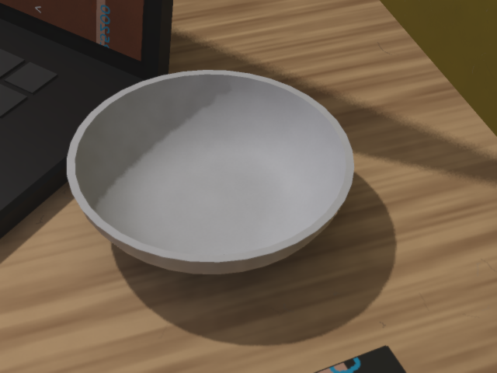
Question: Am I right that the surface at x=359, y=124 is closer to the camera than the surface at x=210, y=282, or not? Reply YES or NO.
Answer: NO

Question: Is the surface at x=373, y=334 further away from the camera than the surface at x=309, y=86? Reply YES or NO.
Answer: NO

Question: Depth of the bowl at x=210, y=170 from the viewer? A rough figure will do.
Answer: 35 centimetres

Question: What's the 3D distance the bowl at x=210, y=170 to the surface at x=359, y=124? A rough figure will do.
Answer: 7 centimetres

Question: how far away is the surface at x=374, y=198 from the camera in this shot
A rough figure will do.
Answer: 35 centimetres

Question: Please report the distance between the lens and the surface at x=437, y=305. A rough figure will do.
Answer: 31 centimetres

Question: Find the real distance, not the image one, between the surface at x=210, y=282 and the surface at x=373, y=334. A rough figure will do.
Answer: 6 centimetres

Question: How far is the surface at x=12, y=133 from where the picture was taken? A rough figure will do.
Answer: 35 centimetres

